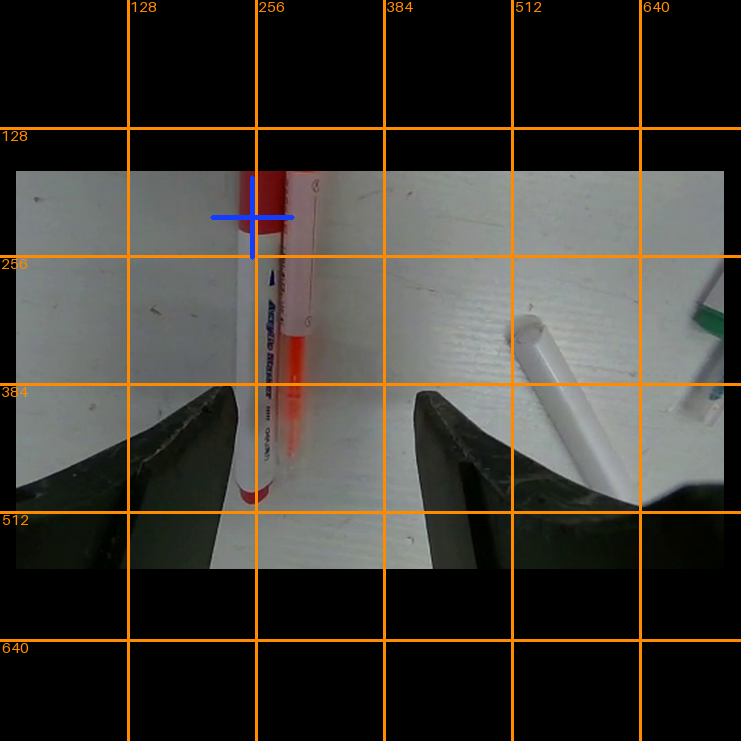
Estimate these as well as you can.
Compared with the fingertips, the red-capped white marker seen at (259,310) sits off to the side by 0.8 inches to the left.
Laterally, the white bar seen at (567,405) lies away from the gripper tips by 3.2 inches to the right.
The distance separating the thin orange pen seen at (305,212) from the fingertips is 2.1 inches.
